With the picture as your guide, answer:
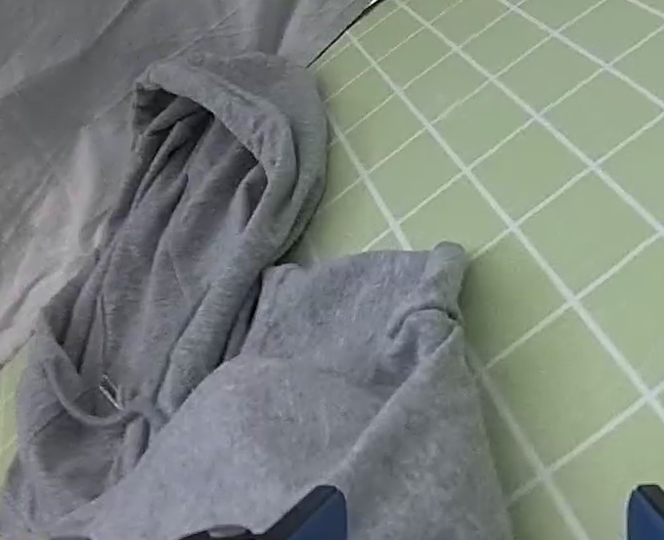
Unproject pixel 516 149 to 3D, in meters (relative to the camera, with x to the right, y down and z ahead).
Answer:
(0.075, -0.051, 0.293)

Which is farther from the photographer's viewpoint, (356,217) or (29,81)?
(29,81)

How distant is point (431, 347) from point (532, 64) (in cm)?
17.3

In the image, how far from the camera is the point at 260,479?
20.7 cm

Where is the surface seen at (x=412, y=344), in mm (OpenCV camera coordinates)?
(25, 23, 226)

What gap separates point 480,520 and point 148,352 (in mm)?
225

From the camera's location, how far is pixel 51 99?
47.6 centimetres

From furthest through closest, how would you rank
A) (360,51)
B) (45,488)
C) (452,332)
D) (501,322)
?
(360,51)
(45,488)
(501,322)
(452,332)

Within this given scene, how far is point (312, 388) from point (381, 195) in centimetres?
13.1

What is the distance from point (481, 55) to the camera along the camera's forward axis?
35.4 centimetres

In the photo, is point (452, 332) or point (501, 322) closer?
point (452, 332)

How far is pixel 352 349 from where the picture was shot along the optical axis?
0.258 meters

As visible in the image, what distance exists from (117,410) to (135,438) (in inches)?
1.27

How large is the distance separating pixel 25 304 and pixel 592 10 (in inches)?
17.43

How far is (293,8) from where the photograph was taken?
0.463 m

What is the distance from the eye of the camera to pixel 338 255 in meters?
0.324

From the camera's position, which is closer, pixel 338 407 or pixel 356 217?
pixel 338 407

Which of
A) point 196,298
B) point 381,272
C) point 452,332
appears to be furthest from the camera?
point 196,298

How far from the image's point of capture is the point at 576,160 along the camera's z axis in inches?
10.53

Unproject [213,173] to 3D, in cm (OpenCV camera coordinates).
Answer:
(-6.9, -5.5, 41.3)

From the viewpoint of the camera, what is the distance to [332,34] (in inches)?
18.32

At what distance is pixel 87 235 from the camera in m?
0.510

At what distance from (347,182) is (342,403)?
0.528 feet
